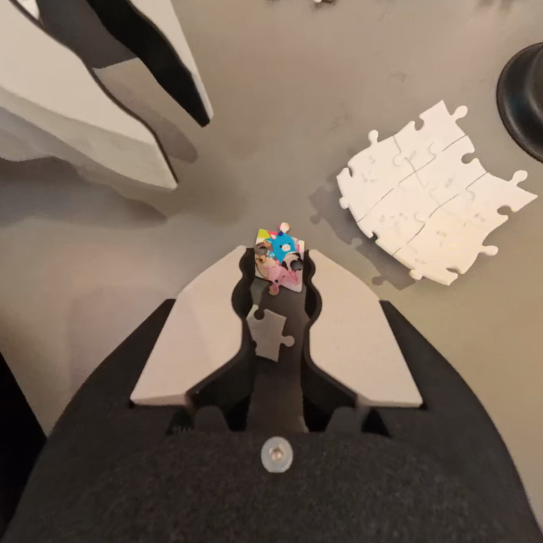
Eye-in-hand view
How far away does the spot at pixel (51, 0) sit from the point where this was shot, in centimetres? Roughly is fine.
10
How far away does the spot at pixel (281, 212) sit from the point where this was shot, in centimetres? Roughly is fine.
15
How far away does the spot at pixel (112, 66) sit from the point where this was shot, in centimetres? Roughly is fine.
16
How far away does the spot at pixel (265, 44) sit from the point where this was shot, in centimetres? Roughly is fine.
17
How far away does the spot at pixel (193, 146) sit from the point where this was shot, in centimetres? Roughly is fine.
16
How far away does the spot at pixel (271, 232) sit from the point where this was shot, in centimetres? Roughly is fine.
15
